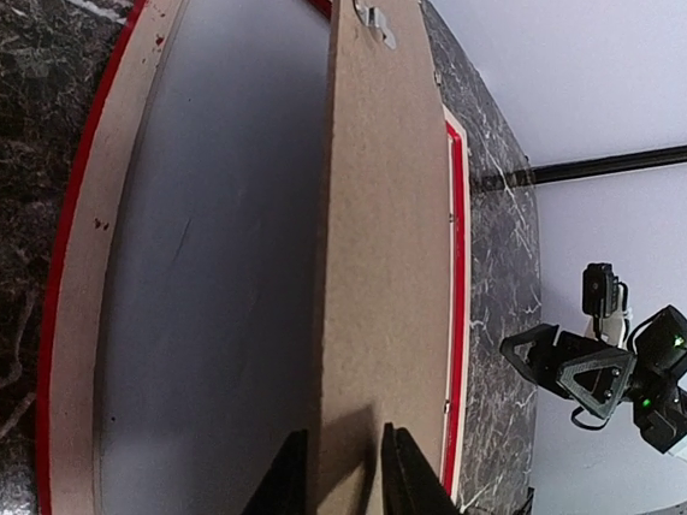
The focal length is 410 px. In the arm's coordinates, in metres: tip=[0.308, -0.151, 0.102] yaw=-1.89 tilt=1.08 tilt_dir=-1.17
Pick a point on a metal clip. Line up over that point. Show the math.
Metal clip: at (372, 18)
Where the gripper would land: (349, 446)
Offset right in the image ≈ 0.007 m
Offset up in the image ≈ 0.122 m
Image right, in the arm's axes = (cos(yaw), sin(yaw)) = (cos(-1.89), sin(-1.89)) = (-0.314, -0.949)
Image up, in the arm's axes = (-sin(yaw), cos(yaw)) = (0.949, -0.314)
Move = offset right * image right + offset up * image up = 0.007 * (-0.314, -0.949) + 0.122 * (0.949, -0.314) = (0.114, -0.045) m
Target = tip + move = (0.308, -0.151) + (0.114, -0.045) = (0.422, -0.196) m
Length of the move = sqrt(0.114^2 + (-0.045)^2) = 0.123 m
Lined up before the move (within 0.02 m)? 0.123 >= 0.02, so no
